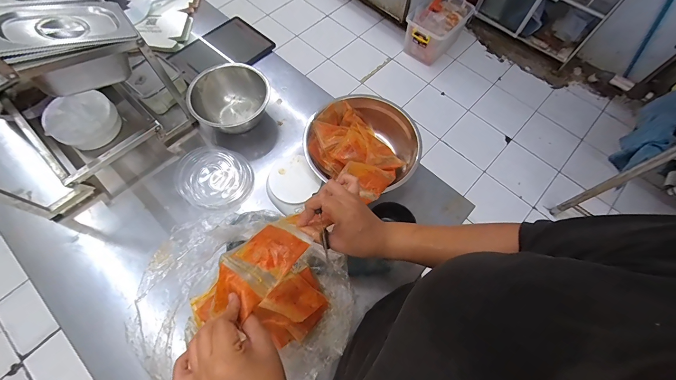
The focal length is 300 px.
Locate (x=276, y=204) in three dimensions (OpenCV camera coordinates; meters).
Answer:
(-0.127, 0.029, 0.611)

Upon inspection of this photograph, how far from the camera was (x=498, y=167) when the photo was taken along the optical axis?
1.596 m

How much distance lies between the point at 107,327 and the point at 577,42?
8.212 feet

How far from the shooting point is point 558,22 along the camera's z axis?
1.766m

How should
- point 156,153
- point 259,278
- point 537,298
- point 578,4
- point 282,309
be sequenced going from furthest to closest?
1. point 578,4
2. point 156,153
3. point 282,309
4. point 259,278
5. point 537,298

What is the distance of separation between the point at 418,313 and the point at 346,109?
48.3 cm

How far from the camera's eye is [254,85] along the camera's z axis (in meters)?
0.676

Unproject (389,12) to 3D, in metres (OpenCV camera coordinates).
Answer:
(0.345, -1.198, 1.997)

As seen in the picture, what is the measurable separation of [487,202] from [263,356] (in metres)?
1.601

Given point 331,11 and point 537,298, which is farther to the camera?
point 331,11

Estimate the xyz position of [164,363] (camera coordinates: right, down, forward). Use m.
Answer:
(-0.245, 0.245, 0.418)

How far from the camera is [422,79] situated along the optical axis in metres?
1.924

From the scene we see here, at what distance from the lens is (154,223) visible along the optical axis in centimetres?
60.1

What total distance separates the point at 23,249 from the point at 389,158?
720 millimetres

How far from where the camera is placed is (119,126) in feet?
2.313

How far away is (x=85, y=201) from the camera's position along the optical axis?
616mm

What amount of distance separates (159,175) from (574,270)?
70.8cm

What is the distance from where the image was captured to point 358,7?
86.70 inches

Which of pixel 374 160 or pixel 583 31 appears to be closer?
pixel 374 160

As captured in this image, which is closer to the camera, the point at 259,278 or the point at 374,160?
the point at 259,278

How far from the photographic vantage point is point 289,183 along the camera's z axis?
1.982 ft

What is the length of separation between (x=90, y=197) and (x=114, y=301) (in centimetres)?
23.1

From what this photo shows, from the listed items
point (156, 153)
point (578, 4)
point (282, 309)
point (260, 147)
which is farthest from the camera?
point (578, 4)
